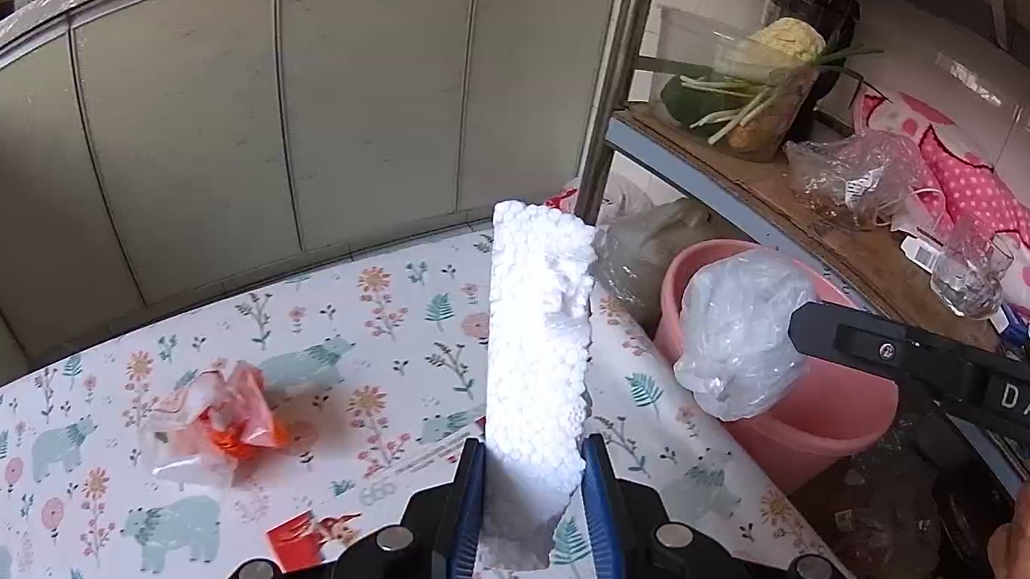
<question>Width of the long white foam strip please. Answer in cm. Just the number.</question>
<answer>2.6</answer>
